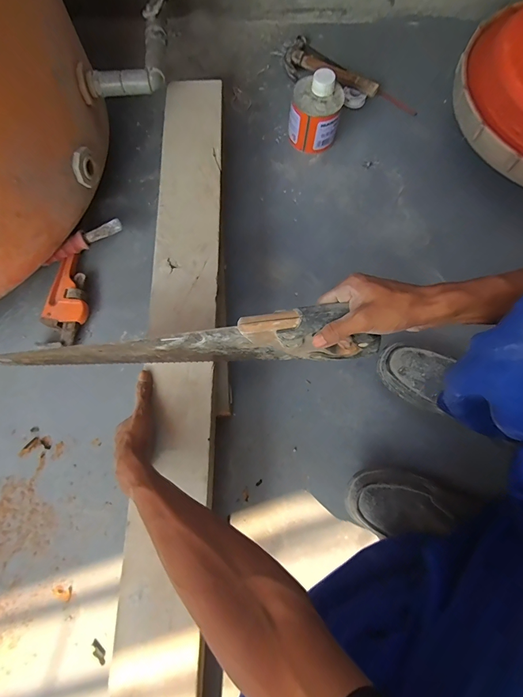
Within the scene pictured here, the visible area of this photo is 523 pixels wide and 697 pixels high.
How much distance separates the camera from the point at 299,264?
65.4 centimetres

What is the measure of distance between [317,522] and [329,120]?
707mm

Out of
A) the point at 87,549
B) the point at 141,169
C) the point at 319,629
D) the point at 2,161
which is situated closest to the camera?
the point at 319,629

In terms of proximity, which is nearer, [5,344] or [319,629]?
[319,629]

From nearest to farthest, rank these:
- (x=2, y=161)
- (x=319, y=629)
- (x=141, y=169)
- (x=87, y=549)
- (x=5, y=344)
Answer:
(x=319, y=629), (x=2, y=161), (x=87, y=549), (x=5, y=344), (x=141, y=169)

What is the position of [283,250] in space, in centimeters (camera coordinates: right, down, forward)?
(4.2, -18.7, 66.4)

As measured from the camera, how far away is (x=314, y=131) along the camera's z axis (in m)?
0.668

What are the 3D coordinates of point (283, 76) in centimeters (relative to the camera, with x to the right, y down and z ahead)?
(4.9, -60.3, 77.0)

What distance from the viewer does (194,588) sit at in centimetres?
26.4

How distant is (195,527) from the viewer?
1.009ft

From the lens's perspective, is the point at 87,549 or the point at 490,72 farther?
the point at 490,72

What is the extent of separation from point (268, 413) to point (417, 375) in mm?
246

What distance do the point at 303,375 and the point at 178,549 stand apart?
1.167 feet

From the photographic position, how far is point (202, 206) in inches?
22.16

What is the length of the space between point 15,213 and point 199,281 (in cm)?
27.2

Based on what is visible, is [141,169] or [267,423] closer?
[267,423]

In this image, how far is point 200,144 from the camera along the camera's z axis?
596mm

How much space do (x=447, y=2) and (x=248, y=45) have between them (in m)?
0.470

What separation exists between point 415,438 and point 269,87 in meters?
0.783

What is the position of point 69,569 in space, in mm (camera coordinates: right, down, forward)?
(-284, 326, 512)

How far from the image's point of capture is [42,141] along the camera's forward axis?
49.4cm

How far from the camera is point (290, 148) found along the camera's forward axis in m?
0.720

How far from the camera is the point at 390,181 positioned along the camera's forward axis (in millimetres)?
713
